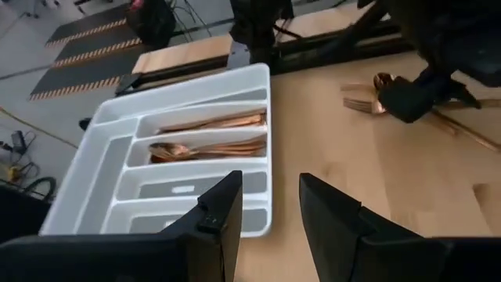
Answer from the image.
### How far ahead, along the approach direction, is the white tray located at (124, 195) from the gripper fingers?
26.8 cm.

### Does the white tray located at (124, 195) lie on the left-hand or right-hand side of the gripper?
Left.

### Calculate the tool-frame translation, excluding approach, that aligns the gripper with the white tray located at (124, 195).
Left by 22.5 cm, then down by 16.9 cm.

